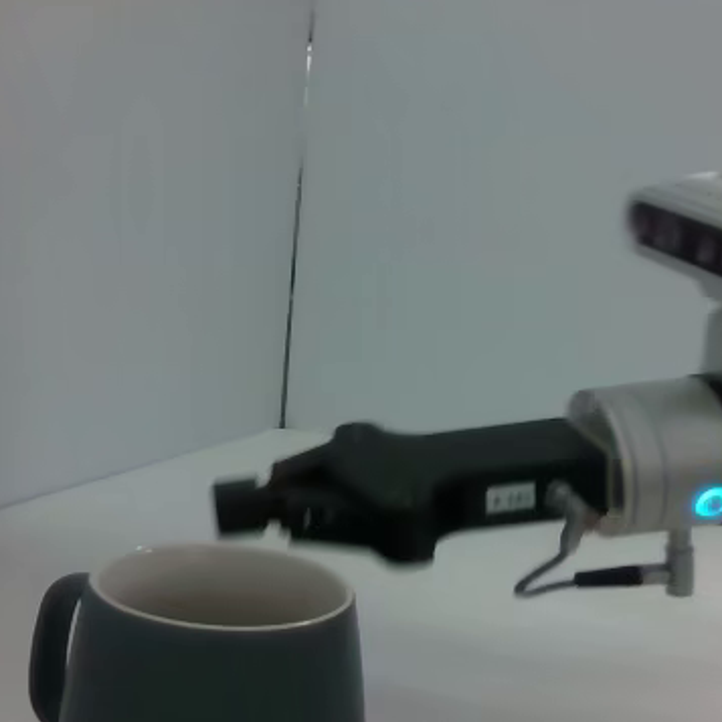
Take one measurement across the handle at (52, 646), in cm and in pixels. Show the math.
Actual size ~ 4.9 cm
Edge pixels: (38, 717), (67, 576)
Size in the image = sqrt((67 - 38)**2 + (717 - 576)**2) = 144 px
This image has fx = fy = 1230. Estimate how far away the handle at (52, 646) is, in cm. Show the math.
Depth = focal length * actual size / size in the image = 1230 * 4.9 / 144 = 41.9 cm
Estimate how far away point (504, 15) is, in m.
0.859
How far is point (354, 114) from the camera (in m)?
0.925
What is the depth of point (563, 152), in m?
0.848
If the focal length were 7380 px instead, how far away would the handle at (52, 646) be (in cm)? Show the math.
Depth = focal length * actual size / size in the image = 7380 * 4.9 / 144 = 251.1 cm
